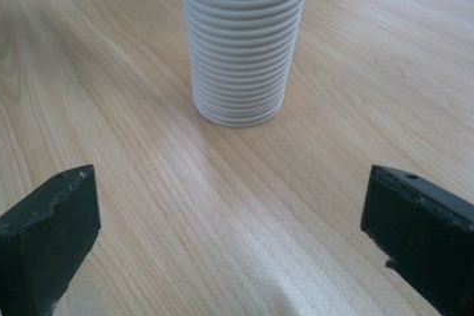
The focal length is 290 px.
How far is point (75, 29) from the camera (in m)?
0.32
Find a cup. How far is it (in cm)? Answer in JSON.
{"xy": [242, 31], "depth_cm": 15.7}
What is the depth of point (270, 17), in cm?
15.3
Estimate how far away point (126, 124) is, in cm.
22.9
